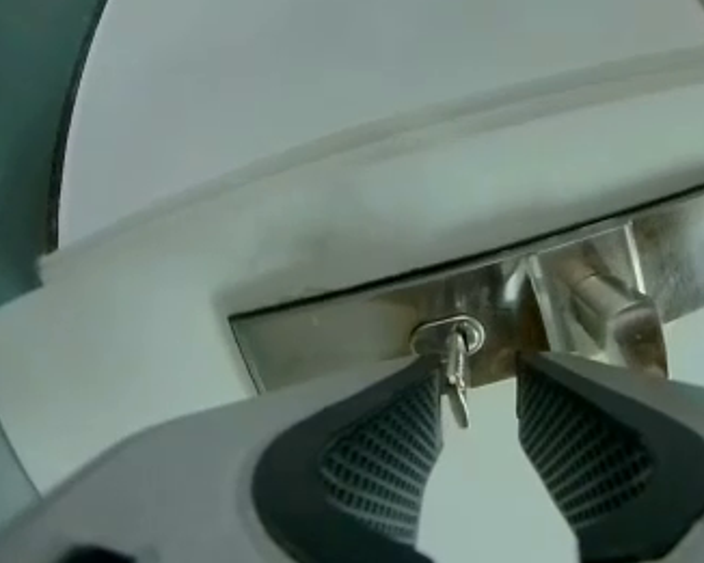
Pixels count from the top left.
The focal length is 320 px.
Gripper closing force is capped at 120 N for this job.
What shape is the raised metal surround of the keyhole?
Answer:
A rounded oval
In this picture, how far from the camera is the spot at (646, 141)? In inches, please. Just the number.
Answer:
4.1
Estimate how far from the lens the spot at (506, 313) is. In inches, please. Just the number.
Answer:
5.5
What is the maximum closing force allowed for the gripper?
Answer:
The gripper's closing force is capped at 120 N.
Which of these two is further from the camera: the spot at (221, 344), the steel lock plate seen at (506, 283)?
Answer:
spot at (221, 344)
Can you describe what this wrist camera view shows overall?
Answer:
A gripper with two dark, textured fingers reaches toward a shiny metal plate set into a pale, curved surface. A small key sits in a lock on the plate, and a metal handle or latch sticks out to its right. A teal area is visible at the upper left.
